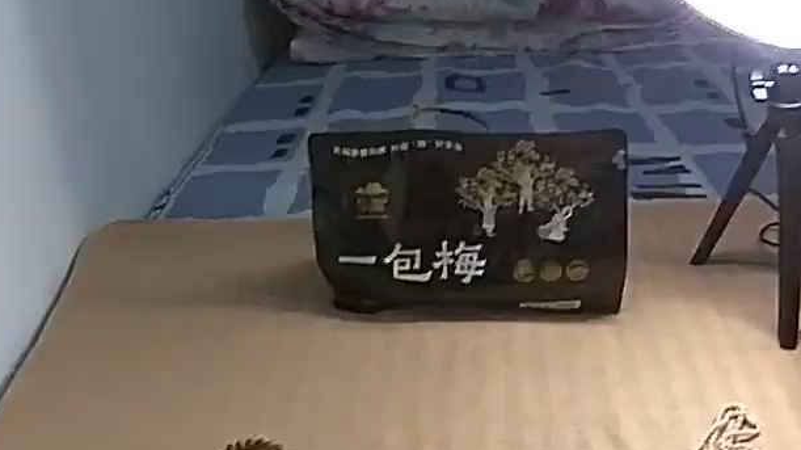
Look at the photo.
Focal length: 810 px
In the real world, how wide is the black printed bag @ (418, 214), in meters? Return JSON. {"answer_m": 0.133}
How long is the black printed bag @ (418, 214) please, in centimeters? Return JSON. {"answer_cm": 23.7}
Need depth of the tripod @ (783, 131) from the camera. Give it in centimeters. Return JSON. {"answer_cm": 55.7}
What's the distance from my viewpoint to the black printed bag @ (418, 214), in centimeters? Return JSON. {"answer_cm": 60.2}
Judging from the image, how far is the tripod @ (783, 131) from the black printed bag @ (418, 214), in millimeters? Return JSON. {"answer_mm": 280}
